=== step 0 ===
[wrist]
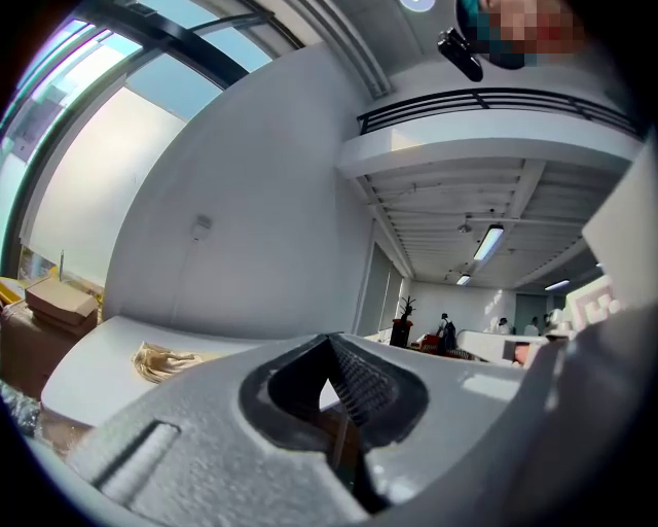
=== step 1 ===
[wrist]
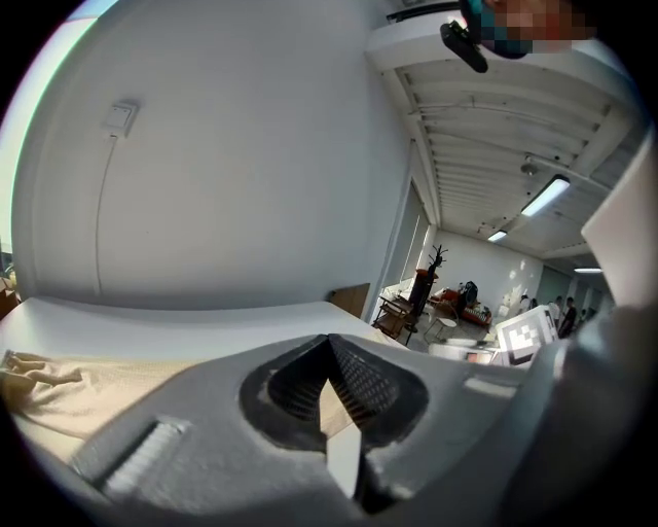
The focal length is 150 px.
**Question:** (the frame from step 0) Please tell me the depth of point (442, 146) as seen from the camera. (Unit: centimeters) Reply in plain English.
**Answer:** The depth at point (442, 146) is 90.4 centimetres.

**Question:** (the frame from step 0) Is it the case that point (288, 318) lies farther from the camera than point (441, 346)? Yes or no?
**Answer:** no

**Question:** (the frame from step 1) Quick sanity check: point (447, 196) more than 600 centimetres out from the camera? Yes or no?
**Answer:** no

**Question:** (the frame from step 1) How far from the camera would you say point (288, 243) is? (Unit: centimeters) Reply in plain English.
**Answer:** The range from the camera to point (288, 243) is 66.8 centimetres.

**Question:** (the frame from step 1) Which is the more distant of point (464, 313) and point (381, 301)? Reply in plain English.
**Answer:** Looking at point (464, 313) and point (381, 301), the one further back is point (464, 313).

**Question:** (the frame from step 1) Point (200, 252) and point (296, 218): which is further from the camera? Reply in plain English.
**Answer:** Seen from the camera, of point (200, 252) and point (296, 218) the further one is point (296, 218).

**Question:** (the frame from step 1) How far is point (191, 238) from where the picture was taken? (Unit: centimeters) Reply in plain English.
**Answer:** The distance between the lens and point (191, 238) is 39.0 centimetres.

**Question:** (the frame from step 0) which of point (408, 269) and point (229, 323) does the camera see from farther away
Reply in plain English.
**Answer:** Of point (408, 269) and point (229, 323), the one farther from the camera is point (408, 269).

